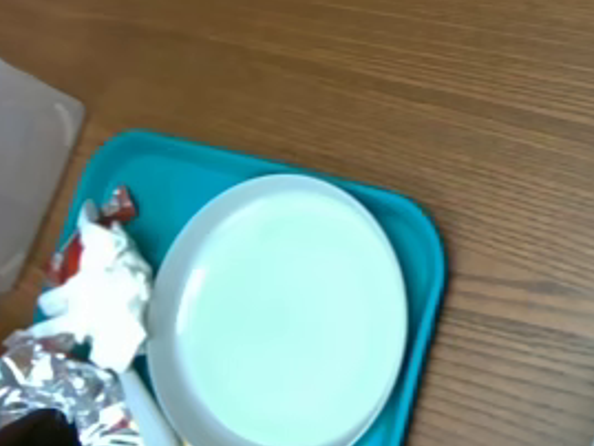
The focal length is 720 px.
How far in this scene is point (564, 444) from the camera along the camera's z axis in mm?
372

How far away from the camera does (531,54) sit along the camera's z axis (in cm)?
41.9

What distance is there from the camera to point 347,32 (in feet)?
1.61

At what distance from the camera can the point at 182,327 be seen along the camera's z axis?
0.51m

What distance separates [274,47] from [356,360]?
0.761ft

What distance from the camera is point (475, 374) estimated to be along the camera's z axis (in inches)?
15.89

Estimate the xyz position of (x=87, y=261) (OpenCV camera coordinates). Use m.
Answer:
(-0.135, 0.025, 0.506)

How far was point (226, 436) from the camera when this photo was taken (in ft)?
1.54

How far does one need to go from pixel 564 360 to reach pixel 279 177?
211mm

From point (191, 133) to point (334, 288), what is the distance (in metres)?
0.17

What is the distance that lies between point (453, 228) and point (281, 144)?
0.466 ft

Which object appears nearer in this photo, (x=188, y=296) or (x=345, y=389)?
(x=345, y=389)

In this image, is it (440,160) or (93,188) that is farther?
(93,188)

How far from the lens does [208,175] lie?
0.53m

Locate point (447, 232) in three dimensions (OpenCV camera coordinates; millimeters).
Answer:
(92, 6, 428)

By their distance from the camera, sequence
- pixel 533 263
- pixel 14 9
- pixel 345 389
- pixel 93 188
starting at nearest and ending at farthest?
pixel 533 263, pixel 345 389, pixel 93 188, pixel 14 9

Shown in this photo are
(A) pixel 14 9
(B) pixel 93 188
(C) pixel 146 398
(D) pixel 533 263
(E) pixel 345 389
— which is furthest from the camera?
(A) pixel 14 9

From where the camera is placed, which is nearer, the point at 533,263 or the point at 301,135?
the point at 533,263

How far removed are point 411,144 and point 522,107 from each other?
7.4 cm

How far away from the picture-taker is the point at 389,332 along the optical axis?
42.6cm

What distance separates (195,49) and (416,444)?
0.33m

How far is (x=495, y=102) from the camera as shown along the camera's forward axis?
16.75 inches

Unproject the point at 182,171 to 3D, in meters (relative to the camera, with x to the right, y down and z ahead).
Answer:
(-0.080, -0.038, 0.540)
